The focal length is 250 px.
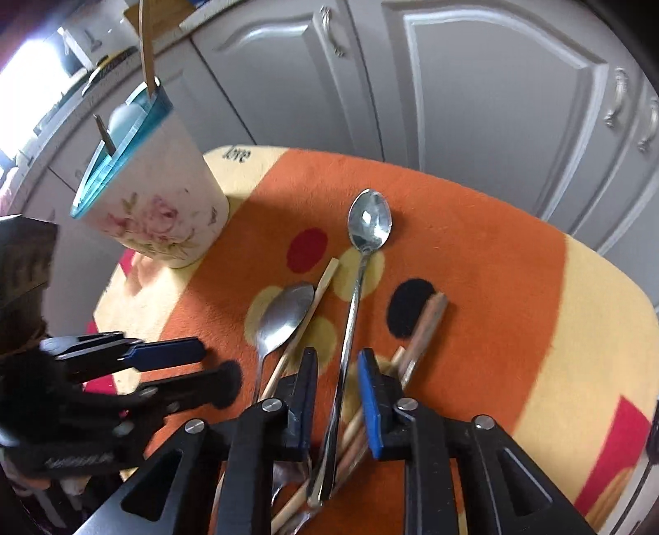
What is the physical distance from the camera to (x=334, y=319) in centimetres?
15.0

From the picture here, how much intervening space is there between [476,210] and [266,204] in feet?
0.549

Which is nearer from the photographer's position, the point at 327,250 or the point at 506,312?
the point at 506,312

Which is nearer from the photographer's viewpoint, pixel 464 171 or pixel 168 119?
pixel 168 119

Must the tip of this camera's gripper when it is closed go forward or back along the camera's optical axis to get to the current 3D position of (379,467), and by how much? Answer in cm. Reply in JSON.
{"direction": "back", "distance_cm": 2.0}

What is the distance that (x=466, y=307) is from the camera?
130 millimetres

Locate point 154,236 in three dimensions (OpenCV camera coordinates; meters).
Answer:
(-0.134, -0.042, 0.155)

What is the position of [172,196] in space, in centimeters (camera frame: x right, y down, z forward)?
(-11.3, -6.8, 14.6)

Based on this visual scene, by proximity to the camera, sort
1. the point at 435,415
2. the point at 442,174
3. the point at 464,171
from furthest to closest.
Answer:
the point at 442,174 > the point at 464,171 > the point at 435,415

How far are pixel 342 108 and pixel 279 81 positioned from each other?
6.56 inches

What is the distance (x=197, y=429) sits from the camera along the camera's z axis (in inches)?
2.58

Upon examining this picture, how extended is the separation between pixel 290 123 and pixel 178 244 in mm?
547

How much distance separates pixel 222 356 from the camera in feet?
0.526

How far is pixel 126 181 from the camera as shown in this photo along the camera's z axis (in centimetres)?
10.8

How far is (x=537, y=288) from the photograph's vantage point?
12.0 cm

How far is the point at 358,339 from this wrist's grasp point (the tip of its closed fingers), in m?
0.021

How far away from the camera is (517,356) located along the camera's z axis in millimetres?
111

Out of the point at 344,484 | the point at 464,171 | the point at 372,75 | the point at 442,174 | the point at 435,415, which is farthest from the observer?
the point at 442,174

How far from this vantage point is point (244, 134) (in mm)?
668

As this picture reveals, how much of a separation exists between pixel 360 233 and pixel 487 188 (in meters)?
0.423

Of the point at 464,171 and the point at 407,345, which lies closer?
the point at 407,345

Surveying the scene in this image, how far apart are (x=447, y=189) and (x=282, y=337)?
0.154 meters

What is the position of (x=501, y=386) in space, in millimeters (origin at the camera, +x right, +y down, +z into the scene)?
(92, 51, 108)

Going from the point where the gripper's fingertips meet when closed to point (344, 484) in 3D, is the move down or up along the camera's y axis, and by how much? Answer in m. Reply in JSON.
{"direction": "down", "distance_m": 0.068}

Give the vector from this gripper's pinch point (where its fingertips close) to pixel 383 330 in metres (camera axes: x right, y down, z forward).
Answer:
(0.028, -0.015, 0.010)

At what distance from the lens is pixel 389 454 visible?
0.214 ft

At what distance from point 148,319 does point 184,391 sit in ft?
0.462
